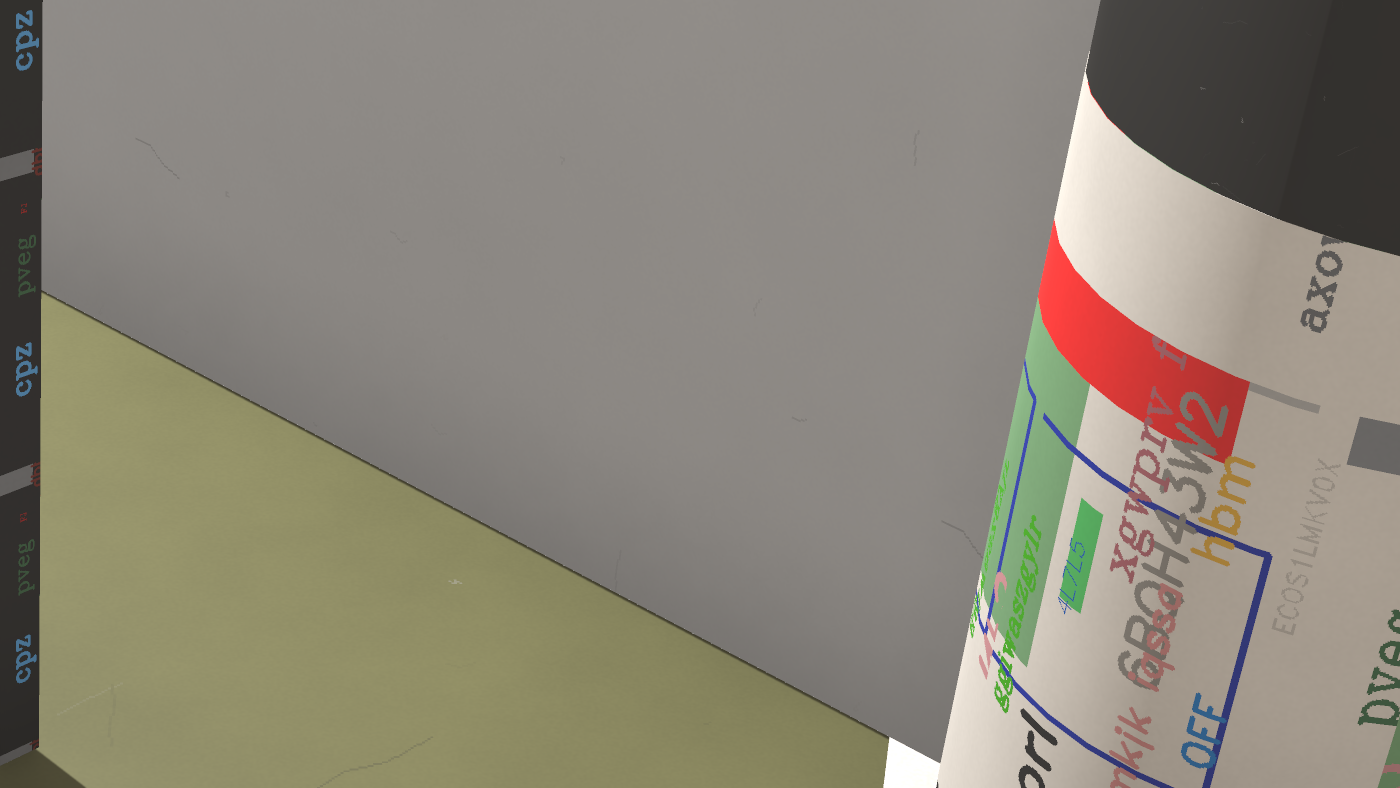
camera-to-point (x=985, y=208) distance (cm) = 42.6
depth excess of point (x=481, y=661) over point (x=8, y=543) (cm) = 6.4
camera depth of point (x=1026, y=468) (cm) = 35.8
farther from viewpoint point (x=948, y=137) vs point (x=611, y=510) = point (x=611, y=510)
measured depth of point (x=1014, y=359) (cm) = 43.3
